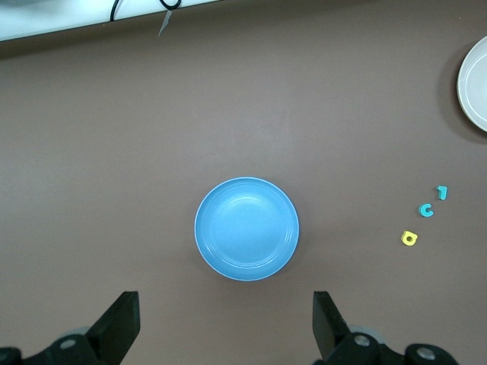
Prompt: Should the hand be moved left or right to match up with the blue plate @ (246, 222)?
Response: Right

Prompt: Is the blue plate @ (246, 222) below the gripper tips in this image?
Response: No

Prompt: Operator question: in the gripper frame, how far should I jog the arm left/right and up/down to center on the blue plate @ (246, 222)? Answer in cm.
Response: Right 1.0 cm, then down 4.4 cm

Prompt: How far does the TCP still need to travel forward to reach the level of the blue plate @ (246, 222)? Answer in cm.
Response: 40.6 cm

